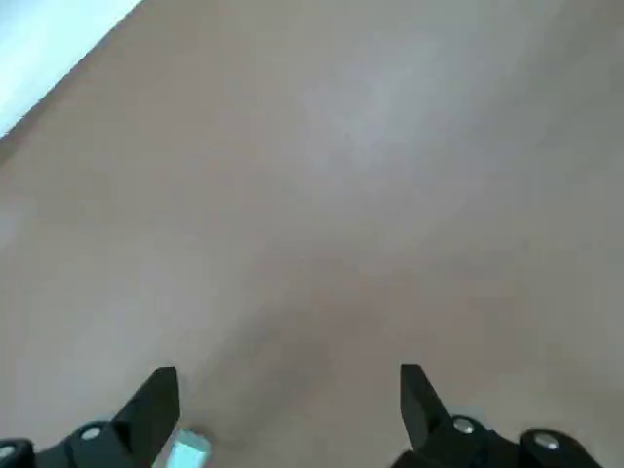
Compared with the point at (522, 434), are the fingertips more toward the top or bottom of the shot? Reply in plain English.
The fingertips are nearer the top of the shot than the point at (522, 434).
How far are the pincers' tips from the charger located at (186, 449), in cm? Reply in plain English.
Straight-line range from the fingertips to the charger located at (186, 449): 44.8 centimetres.
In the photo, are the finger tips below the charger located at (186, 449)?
No.
